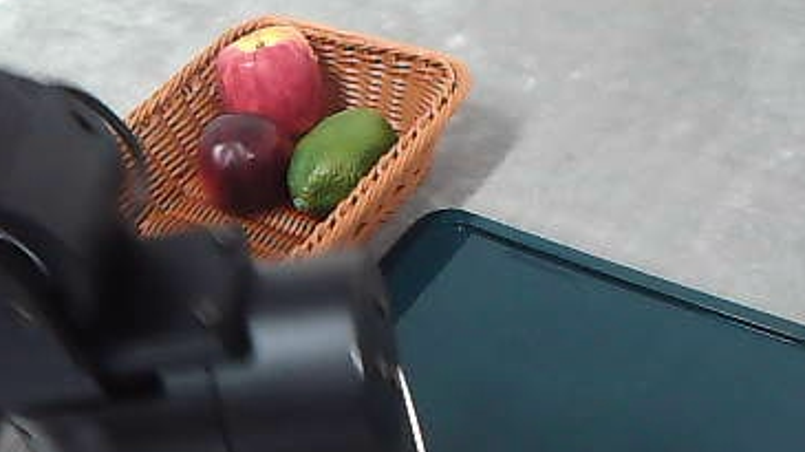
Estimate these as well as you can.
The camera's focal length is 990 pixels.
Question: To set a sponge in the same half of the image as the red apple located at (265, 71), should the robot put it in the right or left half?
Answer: Left.

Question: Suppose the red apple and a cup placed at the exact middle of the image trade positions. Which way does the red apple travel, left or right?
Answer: Right.

